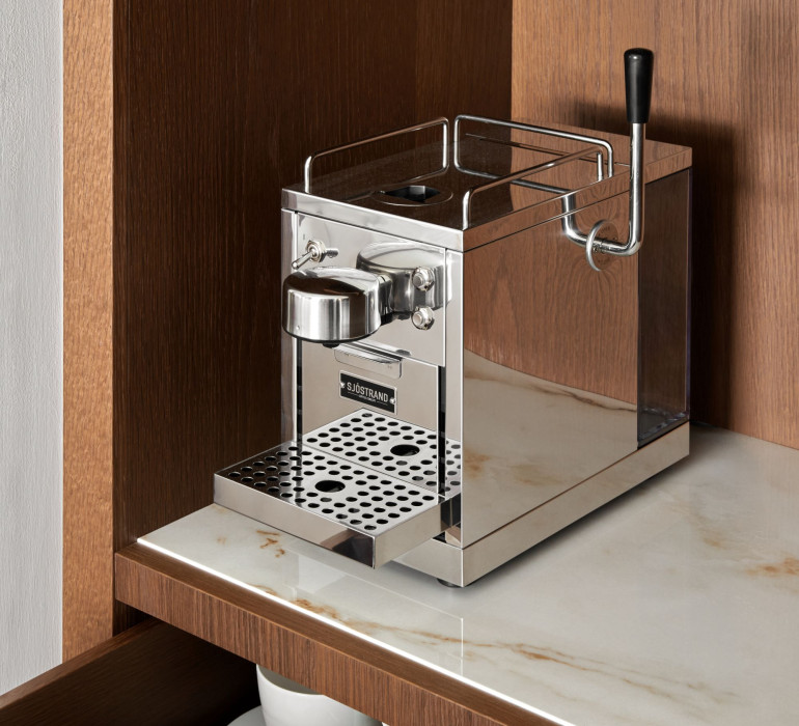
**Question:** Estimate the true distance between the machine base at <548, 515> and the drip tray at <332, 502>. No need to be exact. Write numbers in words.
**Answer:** nineteen centimetres

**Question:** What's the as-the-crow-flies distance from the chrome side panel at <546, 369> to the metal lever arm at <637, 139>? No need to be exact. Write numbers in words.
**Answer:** nineteen centimetres

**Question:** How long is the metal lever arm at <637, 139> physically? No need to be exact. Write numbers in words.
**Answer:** seventeen centimetres

